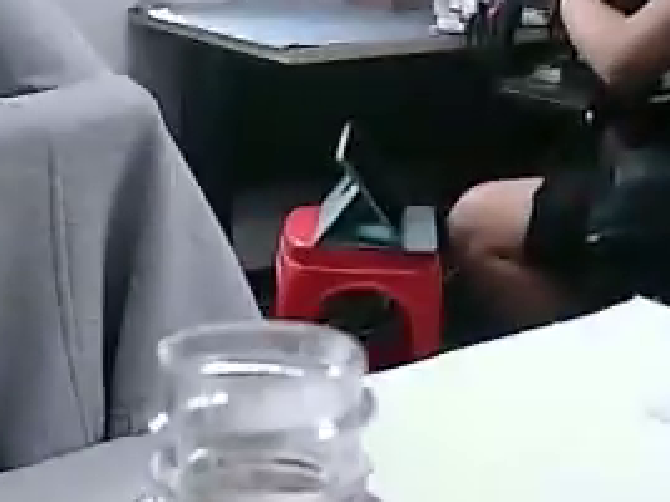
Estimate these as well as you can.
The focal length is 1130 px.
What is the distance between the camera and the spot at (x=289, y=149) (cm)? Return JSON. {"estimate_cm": 206}
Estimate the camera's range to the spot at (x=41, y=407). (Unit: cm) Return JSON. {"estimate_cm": 54}
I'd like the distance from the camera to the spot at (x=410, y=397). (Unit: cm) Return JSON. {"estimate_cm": 60}
